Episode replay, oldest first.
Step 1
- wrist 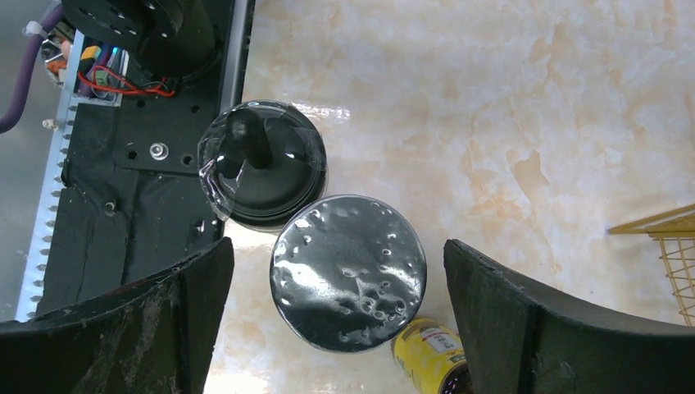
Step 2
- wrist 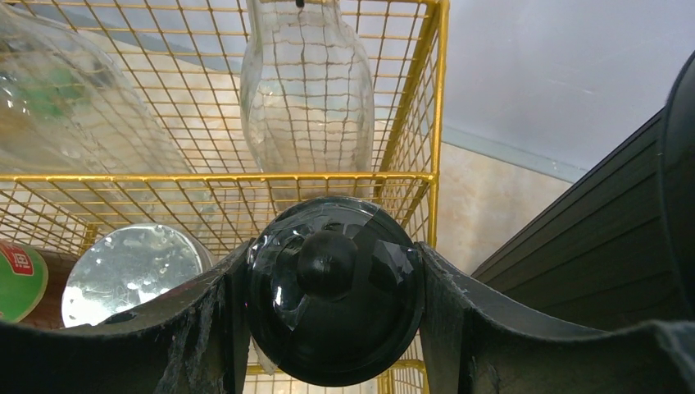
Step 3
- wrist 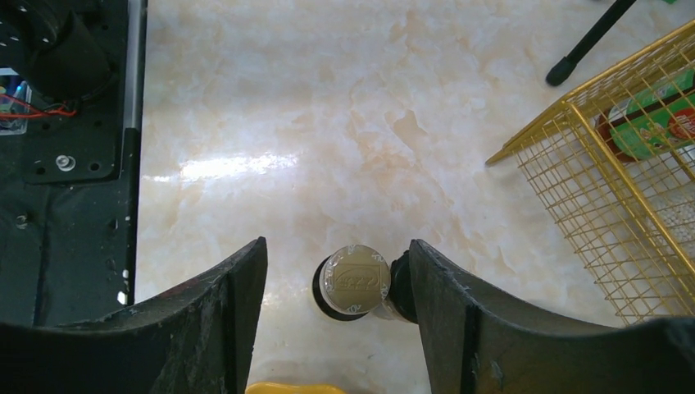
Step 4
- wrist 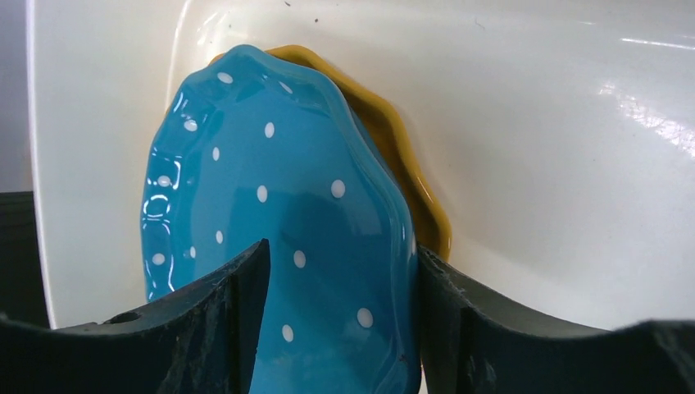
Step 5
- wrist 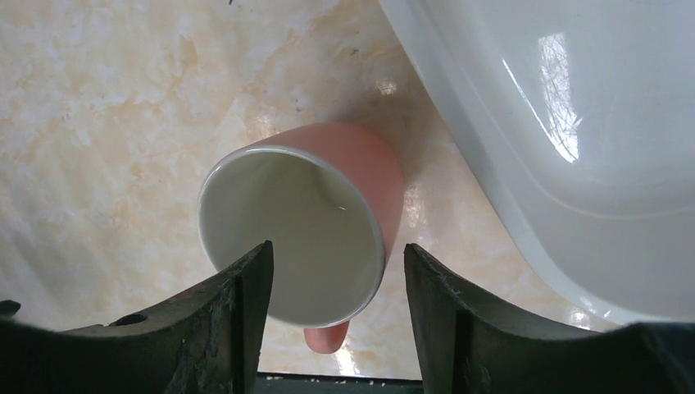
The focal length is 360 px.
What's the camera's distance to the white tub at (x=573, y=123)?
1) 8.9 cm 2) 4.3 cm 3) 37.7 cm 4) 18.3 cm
4

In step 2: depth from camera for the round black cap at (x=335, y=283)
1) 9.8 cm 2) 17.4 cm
1

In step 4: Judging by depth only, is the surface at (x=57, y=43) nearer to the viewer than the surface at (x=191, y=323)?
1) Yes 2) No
2

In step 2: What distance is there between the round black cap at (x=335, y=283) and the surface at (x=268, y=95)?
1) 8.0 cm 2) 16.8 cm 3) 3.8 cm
1

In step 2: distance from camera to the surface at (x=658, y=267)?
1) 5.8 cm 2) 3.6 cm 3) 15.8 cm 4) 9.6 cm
4

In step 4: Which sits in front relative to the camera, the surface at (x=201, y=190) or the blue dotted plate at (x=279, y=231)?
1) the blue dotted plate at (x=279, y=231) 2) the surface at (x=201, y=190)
1

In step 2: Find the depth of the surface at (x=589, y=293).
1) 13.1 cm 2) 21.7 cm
1

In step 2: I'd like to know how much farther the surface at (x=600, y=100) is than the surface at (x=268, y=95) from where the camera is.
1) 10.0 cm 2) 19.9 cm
2

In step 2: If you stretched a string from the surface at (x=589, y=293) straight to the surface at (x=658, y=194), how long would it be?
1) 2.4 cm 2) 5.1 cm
2

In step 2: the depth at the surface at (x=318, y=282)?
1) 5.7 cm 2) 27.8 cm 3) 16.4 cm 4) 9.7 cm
4

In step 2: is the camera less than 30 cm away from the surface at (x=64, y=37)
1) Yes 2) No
1

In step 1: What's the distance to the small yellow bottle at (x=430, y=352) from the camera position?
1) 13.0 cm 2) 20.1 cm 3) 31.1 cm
2

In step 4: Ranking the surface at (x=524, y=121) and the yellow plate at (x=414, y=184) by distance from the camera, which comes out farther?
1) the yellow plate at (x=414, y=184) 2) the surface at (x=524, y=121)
1

